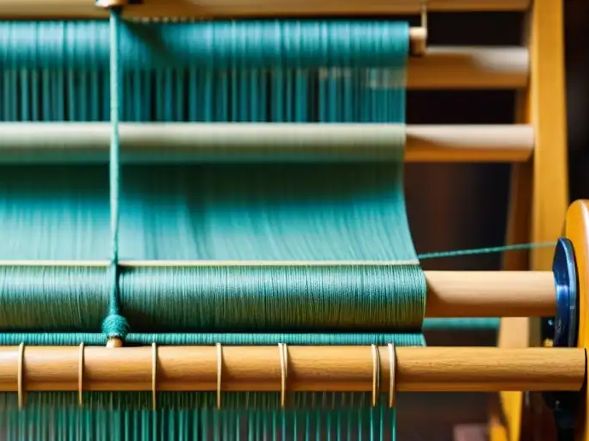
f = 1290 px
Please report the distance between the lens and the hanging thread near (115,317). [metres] 1.15 m
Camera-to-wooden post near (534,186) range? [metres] 1.30 m
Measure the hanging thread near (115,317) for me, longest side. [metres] 0.30 m
